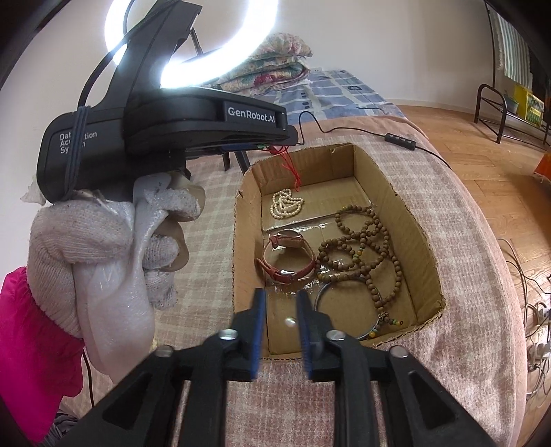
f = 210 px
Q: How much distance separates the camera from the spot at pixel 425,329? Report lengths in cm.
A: About 16.1 cm.
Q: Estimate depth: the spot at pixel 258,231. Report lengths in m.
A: About 0.276 m.
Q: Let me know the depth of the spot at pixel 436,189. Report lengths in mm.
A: About 254 mm.
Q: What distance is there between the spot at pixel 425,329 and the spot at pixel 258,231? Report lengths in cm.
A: About 23.2 cm.
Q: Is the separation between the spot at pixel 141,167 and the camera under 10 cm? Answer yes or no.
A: Yes.
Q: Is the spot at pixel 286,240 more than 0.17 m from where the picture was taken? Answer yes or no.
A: Yes.
